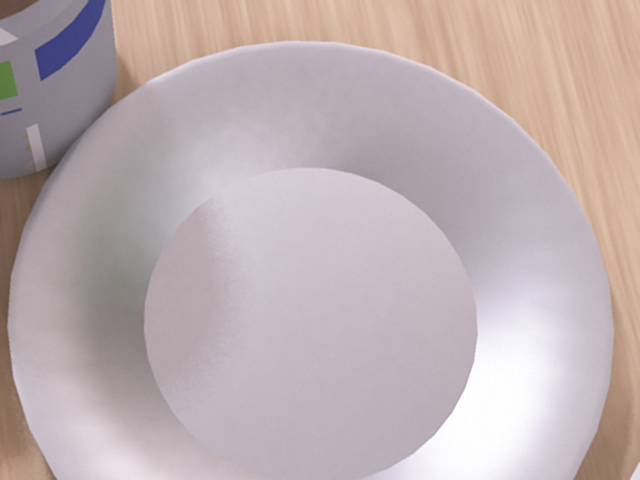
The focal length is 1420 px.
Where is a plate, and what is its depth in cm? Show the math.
Pixel: (309, 282)
Opposite edges: (15, 260), (602, 260)
Apparent span = 602 − 15 = 587 px
Real span ≈ 18.3 cm
Distance from the camera = focal length × real span / apparent span = 1420 × 18.3 / 587 = 44.3 cm
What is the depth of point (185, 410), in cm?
43.4
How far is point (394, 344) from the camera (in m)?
0.45
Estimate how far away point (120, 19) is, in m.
0.49
